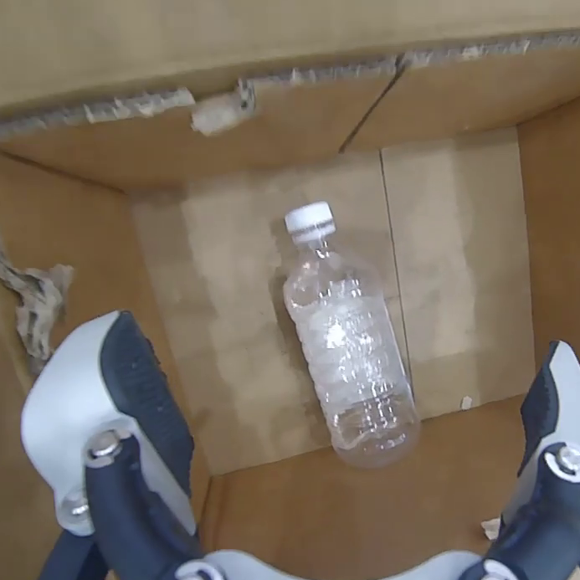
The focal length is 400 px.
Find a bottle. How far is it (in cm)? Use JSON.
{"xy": [333, 295], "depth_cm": 27.3}
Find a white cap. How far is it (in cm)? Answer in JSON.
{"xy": [315, 218], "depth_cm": 25.7}
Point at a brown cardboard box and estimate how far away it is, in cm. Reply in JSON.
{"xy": [459, 64], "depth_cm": 15.0}
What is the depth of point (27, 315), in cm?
13.5
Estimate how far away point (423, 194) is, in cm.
30.4
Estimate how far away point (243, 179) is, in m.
0.28
